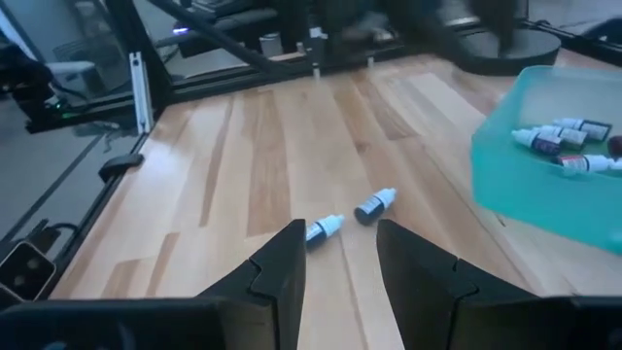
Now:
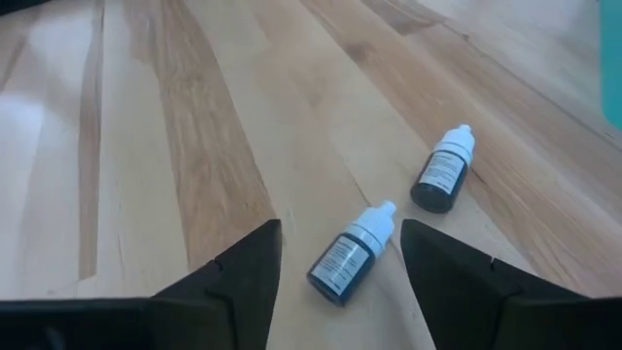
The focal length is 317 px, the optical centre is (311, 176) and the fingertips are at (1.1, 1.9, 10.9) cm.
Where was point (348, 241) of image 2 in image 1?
[316, 224]
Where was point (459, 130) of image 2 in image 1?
[388, 190]
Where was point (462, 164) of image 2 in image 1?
[379, 203]
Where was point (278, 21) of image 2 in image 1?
[325, 125]
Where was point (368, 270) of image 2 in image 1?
[322, 239]
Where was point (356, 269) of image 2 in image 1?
[314, 235]
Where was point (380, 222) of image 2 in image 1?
[333, 221]
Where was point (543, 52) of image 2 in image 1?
[460, 159]
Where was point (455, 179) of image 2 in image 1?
[373, 208]
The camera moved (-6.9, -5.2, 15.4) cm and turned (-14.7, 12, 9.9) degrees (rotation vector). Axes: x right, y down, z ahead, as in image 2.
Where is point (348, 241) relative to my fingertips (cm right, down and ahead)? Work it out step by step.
Match in image 1: (316, 224)
Lens distortion: small
Corrected for the turn = (316, 224) rotated by (14.7, -12, -9.9) degrees = (250, 147)
Parallax in x = 250 − 348 = -98 px
Pixels from centre = 250 − 311 = -61 px
Depth = (focal length × move right − pixels from centre × move ahead) / parallax = (317 × (-6.9) − (-61) × 15.4) / (-98) = (-2187.3 − (-939.4)) / (-98) = -1247.9 / (-98) = 12.7 cm
Right of the camera = (x − centre x) × depth / focal length = (348 − 311) × 12.7 / 317 = 1.5 cm
Down from the camera = (y − centre y) × depth / focal length = (241 − 176) × 12.7 / 317 = 2.6 cm
From the fingertips = (right, down, depth) − fingertips = (1.5, 2.6, 12.7) − (1.1, 1.9, 10.9) = (0.4, 0.7, 1.8) cm
Between the fingers? maybe
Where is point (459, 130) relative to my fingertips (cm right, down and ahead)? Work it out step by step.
Match in image 1: (388, 190)
Lens distortion: small
Corrected for the turn = (388, 190) rotated by (14.7, -12, -9.9) degrees = (315, 101)
Parallax in x = 315 − 459 = -144 px
Pixels from centre = 315 − 311 = 4 px
Depth = (focal length × move right − pixels from centre × move ahead) / parallax = (317 × (-6.9) − 4 × 15.4) / (-144) = (-2187.3 − 61.6) / (-144) = -2248.9 / (-144) = 15.6 cm
Right of the camera = (x − centre x) × depth / focal length = (459 − 311) × 15.6 / 317 = 7.3 cm
Down from the camera = (y − centre y) × depth / focal length = (130 − 176) × 15.6 / 317 = -2.3 cm
From the fingertips = (right, down, depth) − fingertips = (7.3, -2.3, 15.6) − (1.1, 1.9, 10.9) = (6.2, -4.2, 4.7) cm
Between the fingers? no
